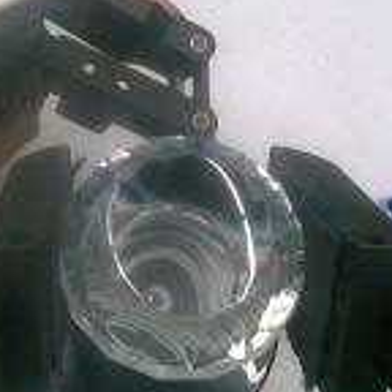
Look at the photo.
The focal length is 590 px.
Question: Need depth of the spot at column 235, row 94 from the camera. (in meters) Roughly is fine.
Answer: About 0.31 m from the camera.

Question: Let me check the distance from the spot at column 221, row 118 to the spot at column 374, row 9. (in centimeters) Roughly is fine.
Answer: About 13 cm, straight-line.

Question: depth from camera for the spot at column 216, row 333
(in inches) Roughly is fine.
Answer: Maybe 3 in.

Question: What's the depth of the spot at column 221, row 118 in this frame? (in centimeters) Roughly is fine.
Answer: Its depth is about 30 cm.

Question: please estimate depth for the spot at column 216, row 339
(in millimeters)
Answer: Around 85 mm.

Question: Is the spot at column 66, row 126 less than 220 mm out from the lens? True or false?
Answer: False

